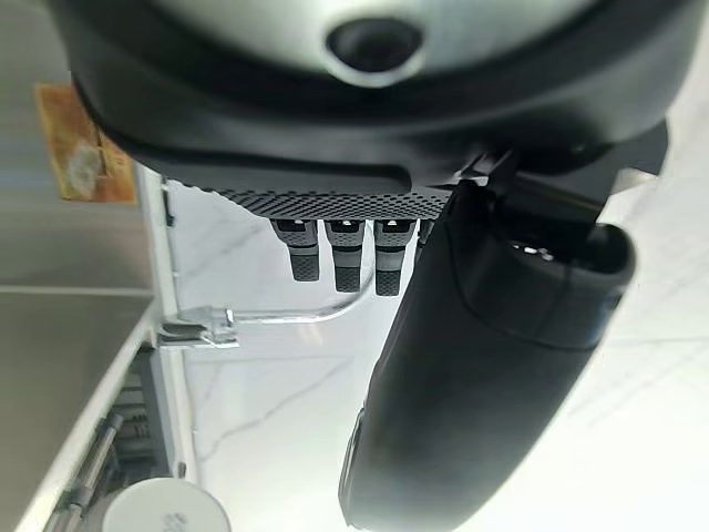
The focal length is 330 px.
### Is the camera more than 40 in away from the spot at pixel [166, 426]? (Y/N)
N

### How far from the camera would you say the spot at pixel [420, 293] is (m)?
0.063 m

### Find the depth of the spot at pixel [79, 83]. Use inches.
2.0 in

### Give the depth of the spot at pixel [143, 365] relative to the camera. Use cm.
44.4 cm

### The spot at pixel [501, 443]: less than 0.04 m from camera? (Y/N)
N

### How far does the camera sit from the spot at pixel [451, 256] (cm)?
5.8 cm

